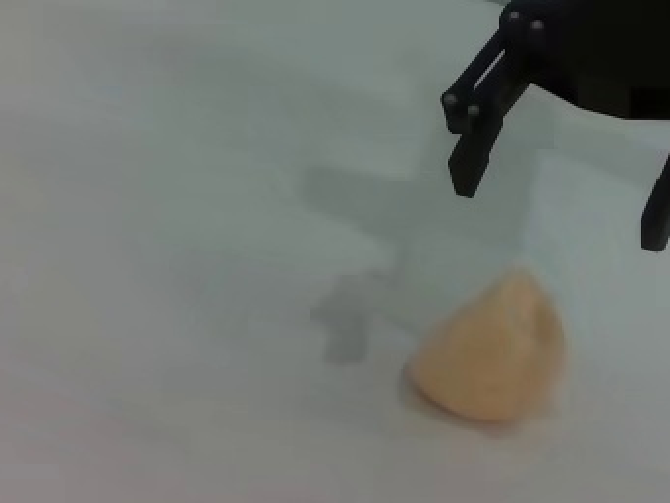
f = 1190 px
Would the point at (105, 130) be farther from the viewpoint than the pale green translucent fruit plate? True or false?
No pale green translucent fruit plate visible.
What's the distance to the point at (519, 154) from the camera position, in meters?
About 0.681 m.
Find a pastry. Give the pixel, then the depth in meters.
(494, 348), 0.467 m
